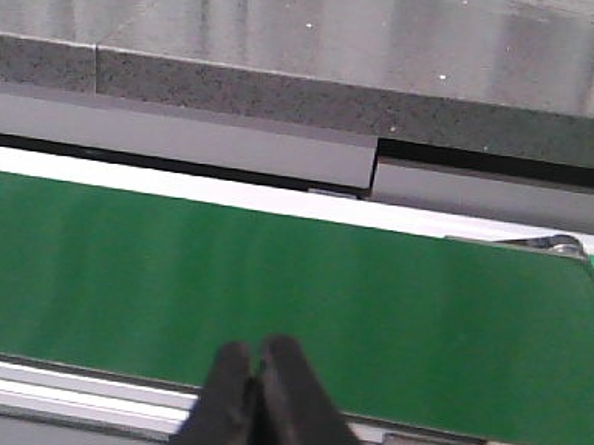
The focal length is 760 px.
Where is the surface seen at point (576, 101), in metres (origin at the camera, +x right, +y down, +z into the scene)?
(0.208, -0.091, 0.584)

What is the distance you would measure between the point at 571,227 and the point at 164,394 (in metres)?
0.425

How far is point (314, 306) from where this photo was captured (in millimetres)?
341

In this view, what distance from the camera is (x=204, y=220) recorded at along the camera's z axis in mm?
396

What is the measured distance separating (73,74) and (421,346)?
366 millimetres

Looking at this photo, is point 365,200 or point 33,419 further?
point 365,200

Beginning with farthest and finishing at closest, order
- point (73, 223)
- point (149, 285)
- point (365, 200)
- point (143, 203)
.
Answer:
point (365, 200) → point (143, 203) → point (73, 223) → point (149, 285)

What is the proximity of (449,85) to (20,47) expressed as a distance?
32.4 centimetres

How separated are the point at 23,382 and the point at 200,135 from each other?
336mm

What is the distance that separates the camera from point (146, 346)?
299 mm

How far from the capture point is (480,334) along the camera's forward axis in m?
0.339

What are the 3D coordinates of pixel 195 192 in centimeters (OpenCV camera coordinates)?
(-7.8, -2.3, 58.0)

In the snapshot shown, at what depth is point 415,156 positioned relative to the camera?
60.0cm

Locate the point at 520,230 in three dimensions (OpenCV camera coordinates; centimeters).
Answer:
(17.1, 0.6, 59.8)

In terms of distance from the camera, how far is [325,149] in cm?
59.4

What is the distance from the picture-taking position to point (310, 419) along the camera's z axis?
0.089 meters

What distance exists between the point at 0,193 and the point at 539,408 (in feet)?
0.911

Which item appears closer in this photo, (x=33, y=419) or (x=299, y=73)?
(x=33, y=419)

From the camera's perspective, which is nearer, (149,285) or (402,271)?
(149,285)

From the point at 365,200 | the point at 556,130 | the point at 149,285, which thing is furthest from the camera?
the point at 365,200

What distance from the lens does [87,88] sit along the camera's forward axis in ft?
1.871

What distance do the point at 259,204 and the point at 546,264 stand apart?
0.236m

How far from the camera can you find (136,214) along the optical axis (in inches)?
15.44
